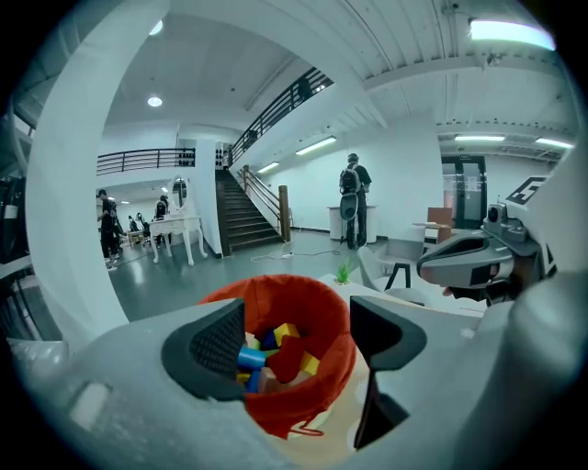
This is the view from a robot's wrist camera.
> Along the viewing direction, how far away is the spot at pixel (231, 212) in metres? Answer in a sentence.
The estimated depth of the spot at pixel (231, 212) from the camera is 3.42m.
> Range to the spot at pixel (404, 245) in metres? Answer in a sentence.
Judging by eye, the spot at pixel (404, 245) is 2.34m from the camera.
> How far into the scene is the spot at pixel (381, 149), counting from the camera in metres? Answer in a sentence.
Measured from the camera, the spot at pixel (381, 149) is 2.42m away.
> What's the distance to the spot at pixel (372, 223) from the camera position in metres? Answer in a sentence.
The distance from the camera to the spot at pixel (372, 223) is 2.57m.
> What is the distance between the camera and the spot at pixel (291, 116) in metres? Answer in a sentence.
The spot at pixel (291, 116) lies at roughly 2.46m from the camera.
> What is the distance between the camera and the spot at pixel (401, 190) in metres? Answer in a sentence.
Relative to the camera, the spot at pixel (401, 190) sits at a depth of 2.31m.
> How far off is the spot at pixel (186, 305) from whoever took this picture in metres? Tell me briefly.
The depth of the spot at pixel (186, 305) is 1.03m.
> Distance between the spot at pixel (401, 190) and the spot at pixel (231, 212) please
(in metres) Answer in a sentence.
The spot at pixel (401, 190) and the spot at pixel (231, 212) sit about 3.98m from each other.
